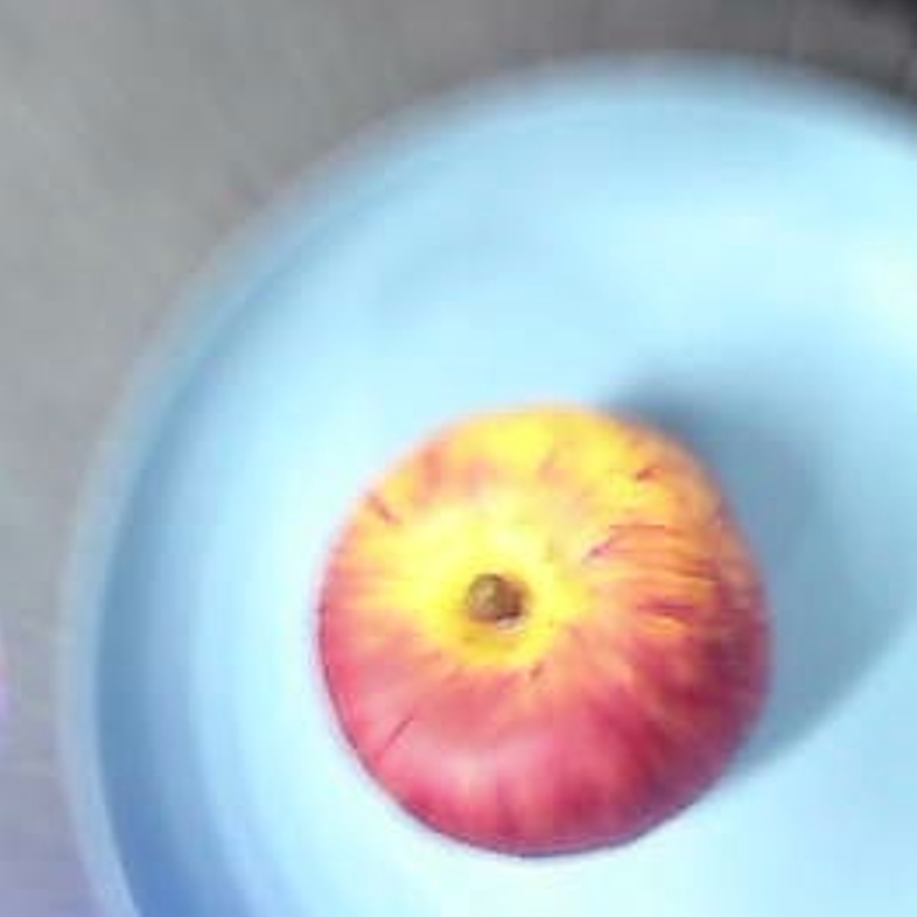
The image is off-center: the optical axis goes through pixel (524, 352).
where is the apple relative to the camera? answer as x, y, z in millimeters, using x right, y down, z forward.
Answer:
[3, 39, 222]
